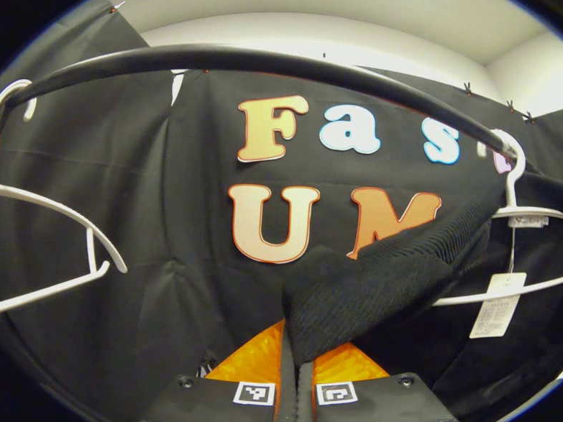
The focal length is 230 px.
Distance of the black rail seen at x=269, y=61 from the lens?
[A] 109 mm
[B] 51 mm
[A] 109 mm
Which is the far one, the spot at x=311, y=384 or the spot at x=166, y=195?
[A] the spot at x=311, y=384
[B] the spot at x=166, y=195
[B] the spot at x=166, y=195
What's the range from the camera to the spot at x=186, y=332?
[A] 1446 mm
[B] 840 mm
[B] 840 mm
Please tell me the depth of the spot at x=211, y=345 as seen from the camera.
[A] 594 mm
[B] 908 mm
[C] 389 mm
[D] 255 mm
[B] 908 mm
What's the spatial distance between the spot at x=166, y=195 and the black rail seen at x=269, y=61?
[A] 459 mm
[B] 109 mm
[C] 224 mm
[D] 942 mm
[D] 942 mm
Estimate how far the spot at x=246, y=297 lies from the spot at x=211, y=345 in the physical scene.
[A] 643 mm
[B] 1101 mm
[C] 376 mm
[D] 220 mm
[C] 376 mm
